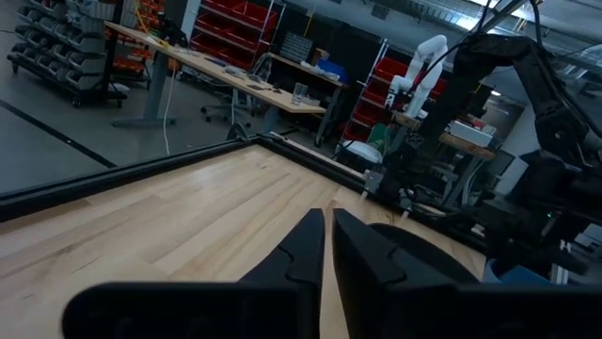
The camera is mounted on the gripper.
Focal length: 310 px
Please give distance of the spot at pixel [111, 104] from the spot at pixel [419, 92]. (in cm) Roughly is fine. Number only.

292

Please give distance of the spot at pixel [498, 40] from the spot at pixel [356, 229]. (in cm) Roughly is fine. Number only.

66

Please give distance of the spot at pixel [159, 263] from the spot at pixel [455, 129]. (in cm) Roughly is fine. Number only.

249

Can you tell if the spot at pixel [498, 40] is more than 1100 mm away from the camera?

no

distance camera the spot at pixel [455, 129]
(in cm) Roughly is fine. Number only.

237

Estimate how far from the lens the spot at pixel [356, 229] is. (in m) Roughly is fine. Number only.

0.09

